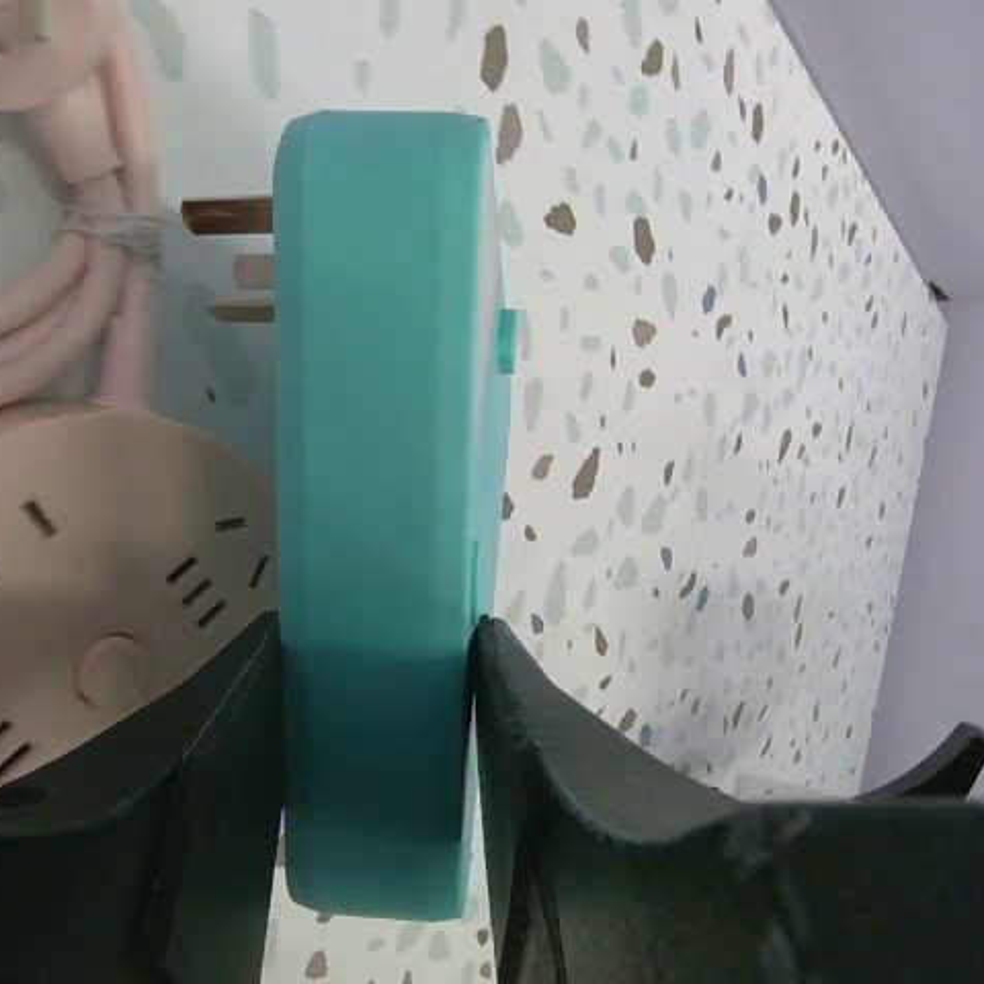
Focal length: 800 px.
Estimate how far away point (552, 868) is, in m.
0.06
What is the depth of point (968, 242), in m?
0.66
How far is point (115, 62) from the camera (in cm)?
15.3
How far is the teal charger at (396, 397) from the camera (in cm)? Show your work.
Real span ~ 12.4 cm
Opposite edges: (392, 114), (404, 918)
Span in pixels = sqrt((404 - 392)**2 + (918 - 114)**2) = 804 px
Distance from the camera = focal length * real span / span in pixels = 800 * 12.4 / 804 = 12.3 cm
